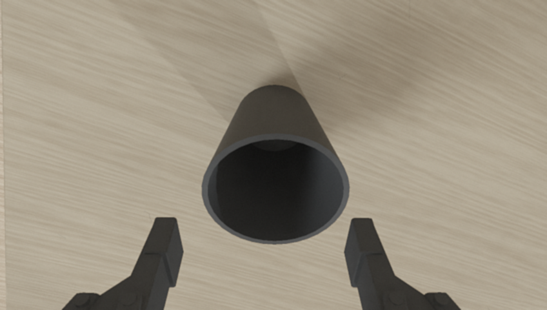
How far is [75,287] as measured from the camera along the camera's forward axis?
344mm

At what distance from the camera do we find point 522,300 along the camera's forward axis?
0.365 meters

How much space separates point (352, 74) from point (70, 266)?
12.04 inches

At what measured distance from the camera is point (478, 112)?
232 millimetres

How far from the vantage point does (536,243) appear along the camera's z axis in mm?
311

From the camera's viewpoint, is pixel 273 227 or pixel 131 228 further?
pixel 131 228

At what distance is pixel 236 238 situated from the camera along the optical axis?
0.304 meters

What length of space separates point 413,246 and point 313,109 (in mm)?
171

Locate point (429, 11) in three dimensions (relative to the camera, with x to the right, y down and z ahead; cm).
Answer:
(8.7, -8.1, 19.4)

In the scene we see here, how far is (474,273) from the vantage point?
336mm

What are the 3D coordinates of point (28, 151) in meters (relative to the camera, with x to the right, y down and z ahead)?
(-0.176, -0.003, 0.248)

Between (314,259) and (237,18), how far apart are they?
0.735 feet

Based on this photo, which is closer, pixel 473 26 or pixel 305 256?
pixel 473 26

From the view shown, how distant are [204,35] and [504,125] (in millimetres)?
209

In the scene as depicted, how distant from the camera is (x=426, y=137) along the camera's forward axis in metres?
0.243

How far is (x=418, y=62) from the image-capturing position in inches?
8.33

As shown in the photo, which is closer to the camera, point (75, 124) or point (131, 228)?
point (75, 124)
